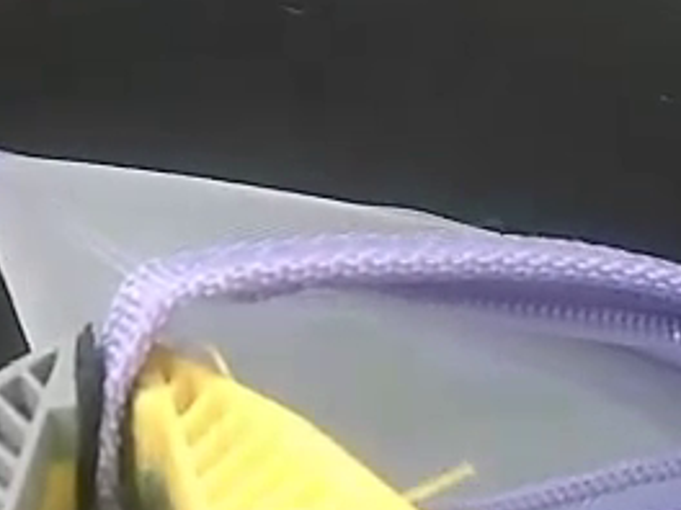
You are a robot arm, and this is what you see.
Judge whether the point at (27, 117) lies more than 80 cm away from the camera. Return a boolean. false
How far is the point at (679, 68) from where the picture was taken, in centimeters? 41.9 cm
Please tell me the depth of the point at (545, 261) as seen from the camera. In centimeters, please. 13.5 cm
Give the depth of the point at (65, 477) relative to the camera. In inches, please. 4.5 in
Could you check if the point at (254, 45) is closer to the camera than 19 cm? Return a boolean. false
